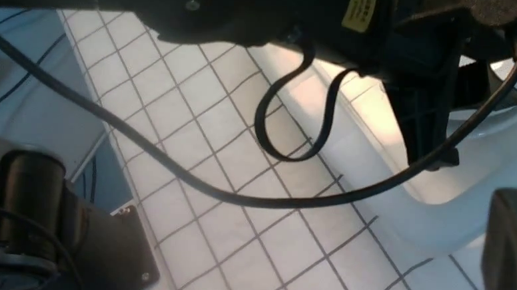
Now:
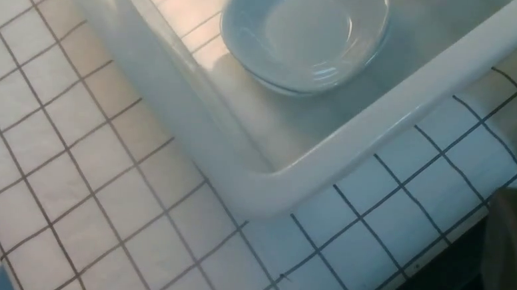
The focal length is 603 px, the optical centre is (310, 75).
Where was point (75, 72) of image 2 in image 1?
[242, 121]
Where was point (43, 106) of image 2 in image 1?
[215, 152]
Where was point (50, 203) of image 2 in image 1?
[218, 244]
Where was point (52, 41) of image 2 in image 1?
[224, 94]
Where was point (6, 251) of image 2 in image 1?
[178, 288]
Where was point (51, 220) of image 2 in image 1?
[219, 260]
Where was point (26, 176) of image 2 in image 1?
[198, 218]
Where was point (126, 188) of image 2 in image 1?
[288, 231]
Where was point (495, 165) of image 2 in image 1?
out of view
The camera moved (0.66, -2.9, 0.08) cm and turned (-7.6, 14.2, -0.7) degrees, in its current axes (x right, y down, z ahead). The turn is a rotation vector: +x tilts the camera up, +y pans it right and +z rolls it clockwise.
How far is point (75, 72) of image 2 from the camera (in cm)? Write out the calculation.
Match in image 1: (242, 121)
Lens distortion: small
Corrected for the turn = (242, 121) rotated by (7.6, -14.2, 0.7) degrees = (83, 39)
Shift in y = 39 - 72 = -33 px
Pixels from centre = 39 - 75 = -36 px
Depth = (focal length × move down - pixels from centre × move ahead) / shift = (603 × (-2.9) - (-36) × 0.08) / (-33) = (-1748.7 - (-2.88)) / (-33) = -1745.82 / (-33) = 52.9 cm
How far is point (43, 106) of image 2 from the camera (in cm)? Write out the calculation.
Match in image 1: (215, 152)
Lens distortion: small
Corrected for the turn = (215, 152) rotated by (7.6, -14.2, 0.7) degrees = (53, 72)
Shift in y = 72 - 106 = -34 px
Pixels from centre = 72 - 75 = -3 px
Depth = (focal length × move down - pixels from centre × move ahead) / shift = (603 × (-2.9) - (-3) × 0.08) / (-34) = (-1748.7 - (-0.24)) / (-34) = -1748.46 / (-34) = 51.4 cm
